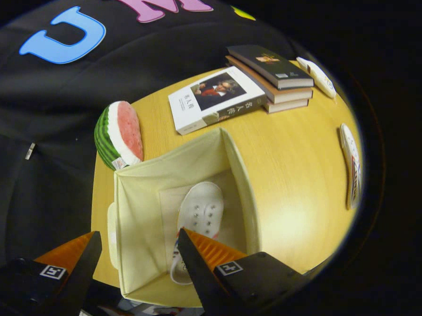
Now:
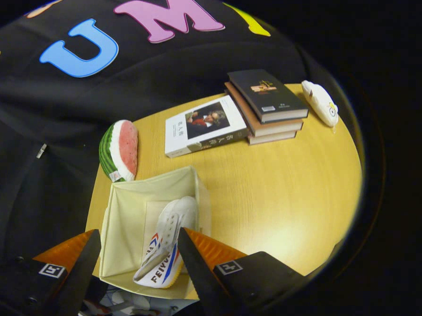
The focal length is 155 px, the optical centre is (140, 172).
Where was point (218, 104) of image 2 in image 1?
[225, 74]
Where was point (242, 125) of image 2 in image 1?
[260, 92]
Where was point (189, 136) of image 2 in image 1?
[202, 107]
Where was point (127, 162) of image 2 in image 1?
[131, 145]
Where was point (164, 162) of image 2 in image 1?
[175, 141]
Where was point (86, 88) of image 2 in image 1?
[73, 73]
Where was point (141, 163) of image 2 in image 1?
[147, 147]
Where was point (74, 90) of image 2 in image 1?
[59, 78]
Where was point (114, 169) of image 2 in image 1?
[116, 155]
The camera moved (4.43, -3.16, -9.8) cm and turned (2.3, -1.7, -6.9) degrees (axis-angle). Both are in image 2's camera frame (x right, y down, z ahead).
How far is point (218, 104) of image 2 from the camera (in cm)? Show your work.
Same point in image 1: (225, 74)
Lens distortion: too large to triangulate
Estimated depth ≈ 42.0 cm
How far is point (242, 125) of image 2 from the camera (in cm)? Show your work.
Same point in image 1: (260, 92)
Lens distortion: too large to triangulate
Estimated depth ≈ 32.9 cm
